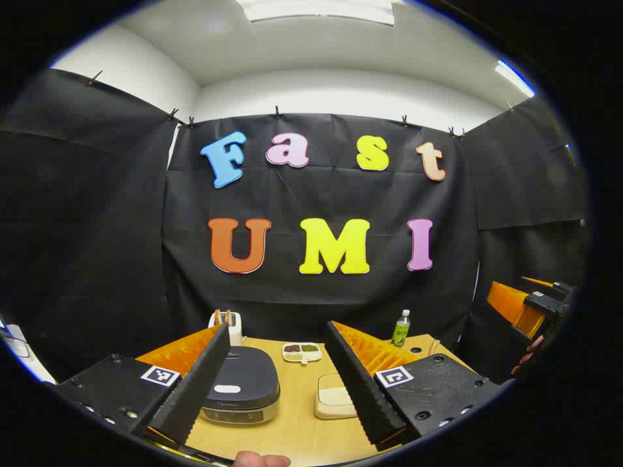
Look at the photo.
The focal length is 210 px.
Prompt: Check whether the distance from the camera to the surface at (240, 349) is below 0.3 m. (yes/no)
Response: No.

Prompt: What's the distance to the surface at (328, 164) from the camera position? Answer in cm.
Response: About 98.8 cm.

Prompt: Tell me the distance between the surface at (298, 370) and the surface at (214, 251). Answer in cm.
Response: About 70.0 cm.

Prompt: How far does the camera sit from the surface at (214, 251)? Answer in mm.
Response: About 905 mm.

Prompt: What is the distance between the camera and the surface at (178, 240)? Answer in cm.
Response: About 87.7 cm.

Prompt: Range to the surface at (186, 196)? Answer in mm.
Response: About 908 mm.

